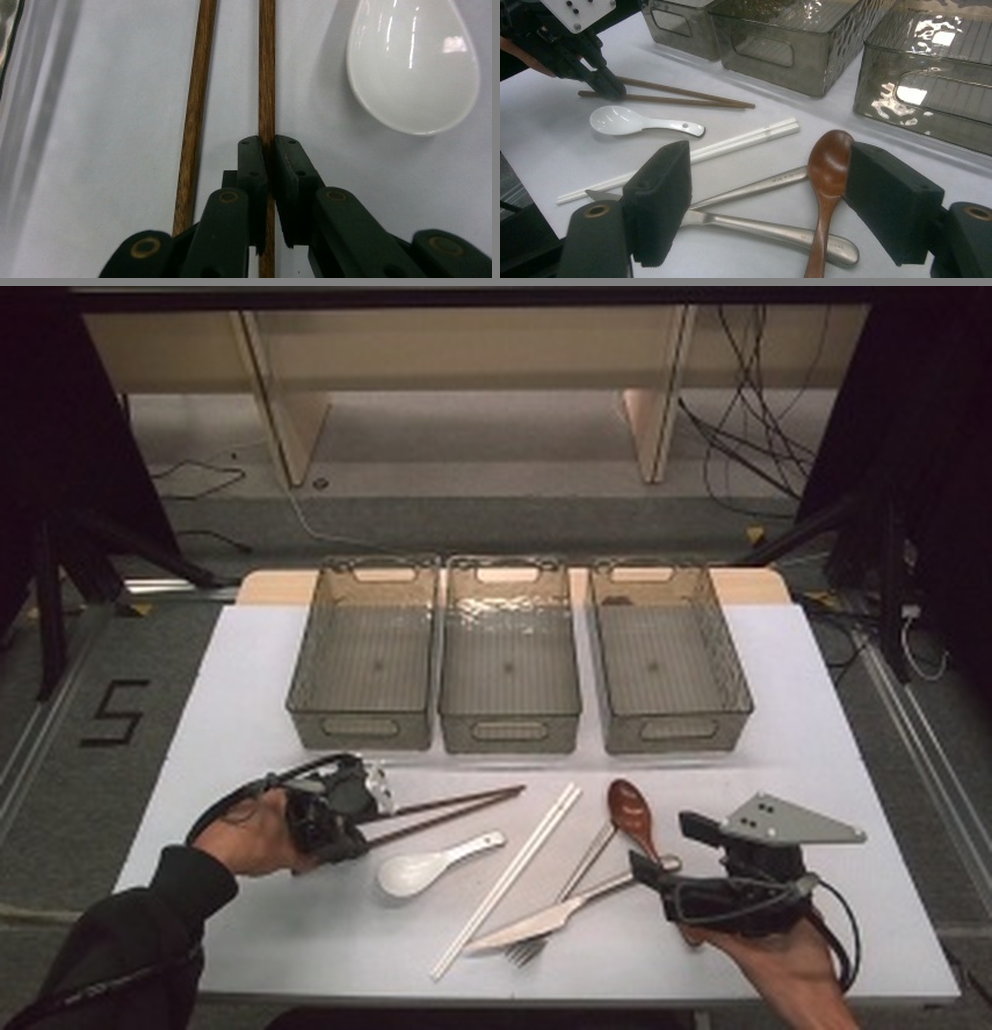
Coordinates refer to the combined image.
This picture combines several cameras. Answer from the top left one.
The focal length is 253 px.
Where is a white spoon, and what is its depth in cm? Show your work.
Pixel: (413, 64)
Edges: (347, 67), (478, 67)
Size in the image = 478 - 347 = 131 px
True size ≈ 4.5 cm
Depth = focal length · true size / size in the image = 253 · 4.5 / 131 = 8.7 cm
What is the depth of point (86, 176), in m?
0.119
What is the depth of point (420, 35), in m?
0.097
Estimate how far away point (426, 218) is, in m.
0.108
